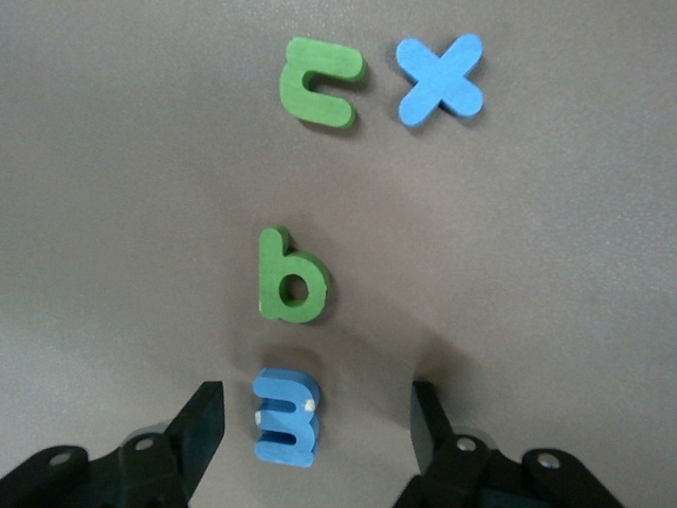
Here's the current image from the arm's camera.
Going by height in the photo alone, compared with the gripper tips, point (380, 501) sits lower.
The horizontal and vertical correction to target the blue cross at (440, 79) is 0.039 meters right and 0.118 meters up.
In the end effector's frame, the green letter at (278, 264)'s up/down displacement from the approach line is 0.062 meters up.
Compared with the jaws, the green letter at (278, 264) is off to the left.
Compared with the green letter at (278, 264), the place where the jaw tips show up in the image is lower.
